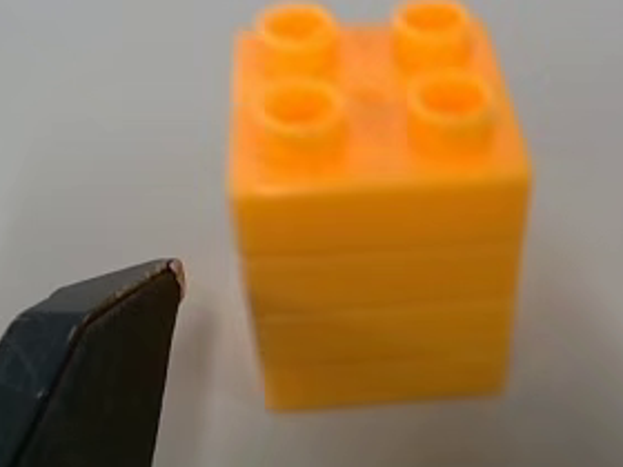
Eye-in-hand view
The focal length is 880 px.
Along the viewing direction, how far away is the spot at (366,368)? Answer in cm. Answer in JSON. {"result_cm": 11.1}
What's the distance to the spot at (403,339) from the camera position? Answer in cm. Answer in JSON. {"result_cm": 10.7}
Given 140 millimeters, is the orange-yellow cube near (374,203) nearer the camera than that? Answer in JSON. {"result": true}
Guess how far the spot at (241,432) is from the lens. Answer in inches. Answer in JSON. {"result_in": 4.4}
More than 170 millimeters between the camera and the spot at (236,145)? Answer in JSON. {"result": false}
